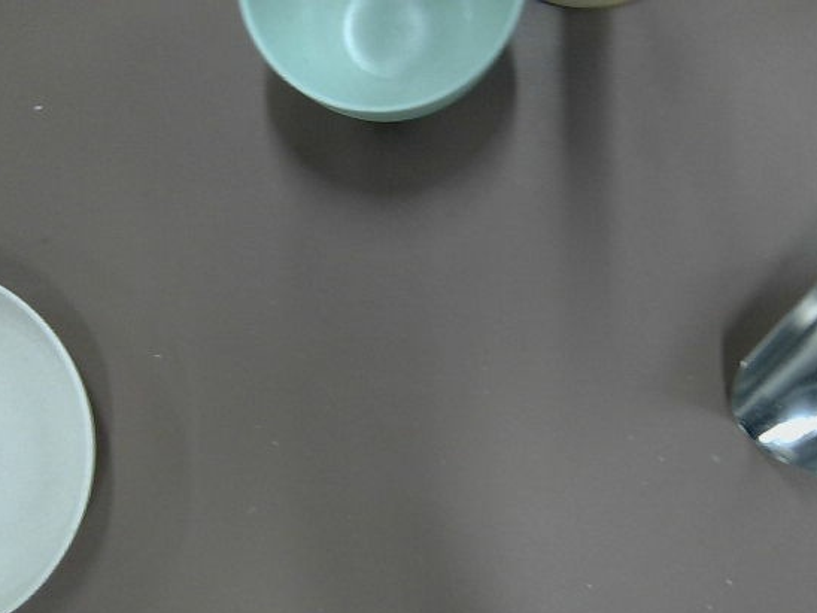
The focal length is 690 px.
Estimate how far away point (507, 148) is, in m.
0.37
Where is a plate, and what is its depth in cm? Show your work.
Pixel: (5, 448)
Opposite edges: (20, 299), (20, 606)
Size in pixels = 606 − 299 = 307 px
Physical size ≈ 16.2 cm
Distance from the camera = focal length × physical size / size in pixels = 690 × 16.2 / 307 = 36.4 cm
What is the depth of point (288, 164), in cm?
37.6
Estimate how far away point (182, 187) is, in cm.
38.1
